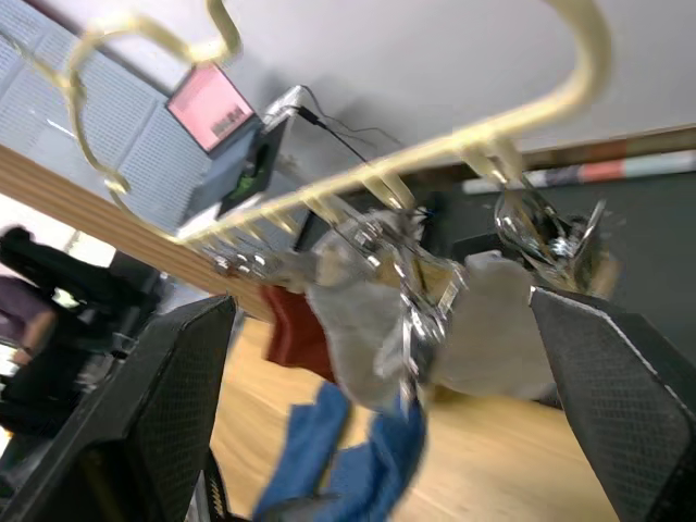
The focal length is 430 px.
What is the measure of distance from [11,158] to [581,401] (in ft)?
1.87

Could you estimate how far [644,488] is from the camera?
6.6cm

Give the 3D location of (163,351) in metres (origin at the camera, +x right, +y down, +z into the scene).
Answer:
(-0.031, 0.015, 0.071)

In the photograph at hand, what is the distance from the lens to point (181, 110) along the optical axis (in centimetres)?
150.9

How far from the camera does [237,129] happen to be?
4.751 ft

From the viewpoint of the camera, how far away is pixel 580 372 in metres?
0.08

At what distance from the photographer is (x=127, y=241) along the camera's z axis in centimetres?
50.4

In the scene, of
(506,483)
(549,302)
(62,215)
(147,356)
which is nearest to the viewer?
(147,356)

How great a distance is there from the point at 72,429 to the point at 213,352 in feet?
0.11

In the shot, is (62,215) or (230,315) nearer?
(230,315)

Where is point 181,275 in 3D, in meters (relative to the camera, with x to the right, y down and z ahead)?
(-0.212, 0.020, 0.533)

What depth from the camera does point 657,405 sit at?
2.50 inches

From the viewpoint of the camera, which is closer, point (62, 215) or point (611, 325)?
point (611, 325)

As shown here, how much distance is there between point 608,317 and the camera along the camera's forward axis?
7.7 centimetres

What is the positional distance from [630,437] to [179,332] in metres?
0.08

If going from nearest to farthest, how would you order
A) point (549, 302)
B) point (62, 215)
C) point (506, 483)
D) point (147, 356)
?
point (147, 356), point (549, 302), point (506, 483), point (62, 215)

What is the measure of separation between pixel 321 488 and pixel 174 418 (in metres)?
0.43

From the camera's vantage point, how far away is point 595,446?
7.9cm

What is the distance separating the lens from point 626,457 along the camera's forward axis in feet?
0.23

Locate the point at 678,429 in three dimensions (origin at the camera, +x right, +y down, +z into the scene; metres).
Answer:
(0.048, 0.024, 0.061)

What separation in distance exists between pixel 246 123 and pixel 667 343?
148.8 centimetres

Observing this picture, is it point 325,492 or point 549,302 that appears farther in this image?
point 325,492

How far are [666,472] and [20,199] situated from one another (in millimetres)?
564
